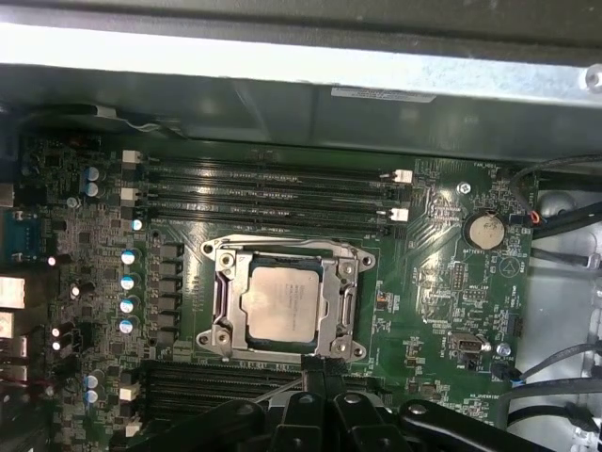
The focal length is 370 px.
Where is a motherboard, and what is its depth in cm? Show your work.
Pixel: (213, 261)
Edge pixels: (58, 291), (521, 316)
Size in the image = √((521 - 58)² + (316 - 291)²) = 464 px
Physical size ≈ 28.3 cm
Depth = focal length × physical size / size in the image = 370 × 28.3 / 464 = 22.6 cm
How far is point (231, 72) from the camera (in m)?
0.07
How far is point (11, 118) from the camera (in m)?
0.17
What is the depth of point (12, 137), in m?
0.18
